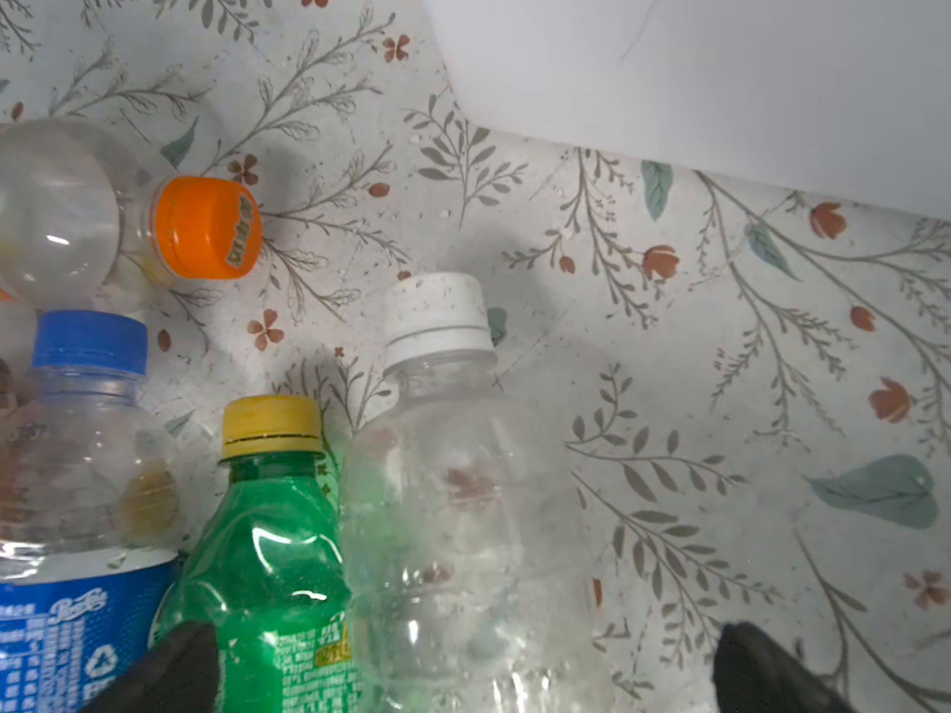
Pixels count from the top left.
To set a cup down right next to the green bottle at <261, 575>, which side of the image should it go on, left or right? Left.
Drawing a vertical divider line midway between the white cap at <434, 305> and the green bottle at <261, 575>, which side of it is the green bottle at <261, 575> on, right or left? Left.
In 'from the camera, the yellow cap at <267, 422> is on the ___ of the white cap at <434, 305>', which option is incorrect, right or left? Right.
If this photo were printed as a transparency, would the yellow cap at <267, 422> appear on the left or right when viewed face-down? Right.
